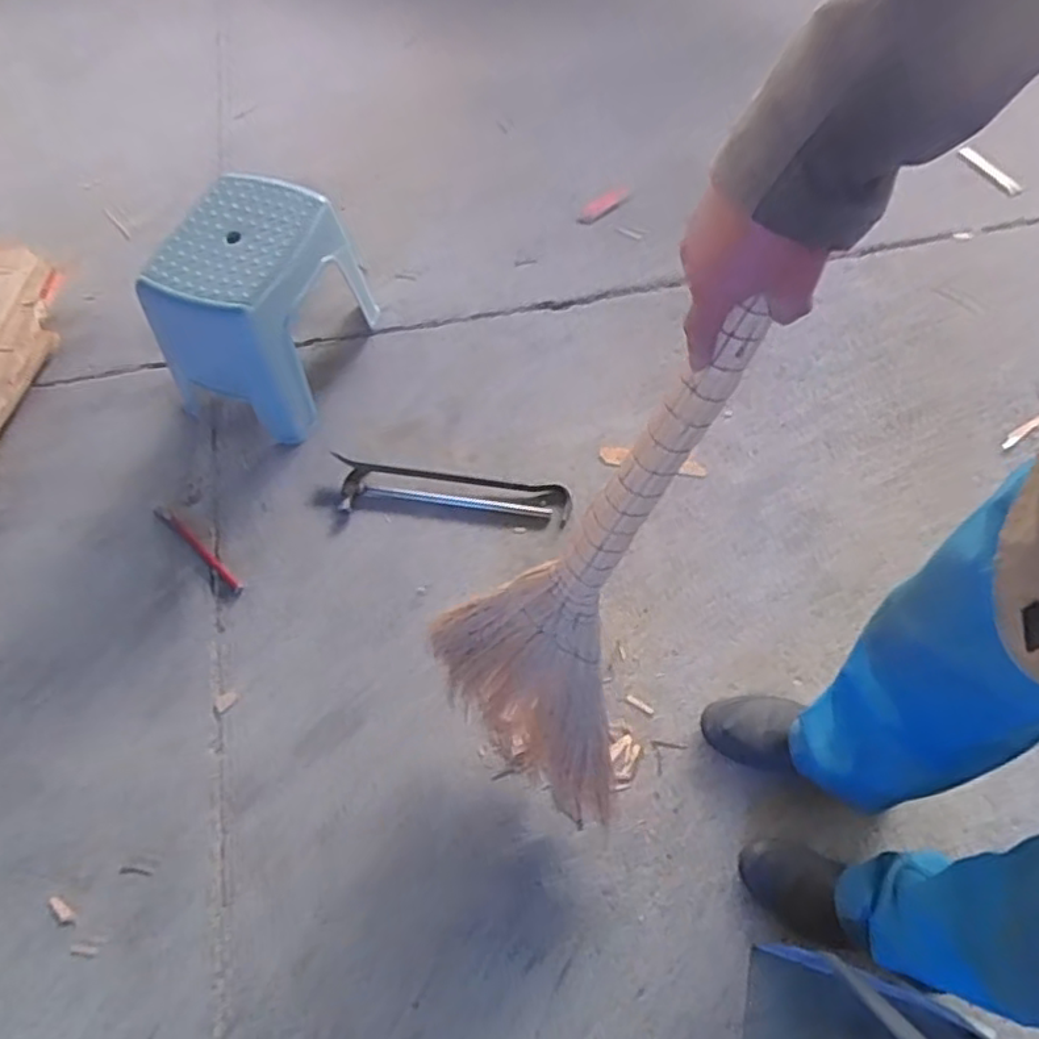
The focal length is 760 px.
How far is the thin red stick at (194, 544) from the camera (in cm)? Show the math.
Opposite edges: (158, 507), (241, 591)
Real span ≈ 20.0 cm
Span in the image = √((241 - 158)² + (591 - 507)²) = 118 px
Depth = focal length × real span / span in the image = 760 × 20.0 / 118 = 128.8 cm
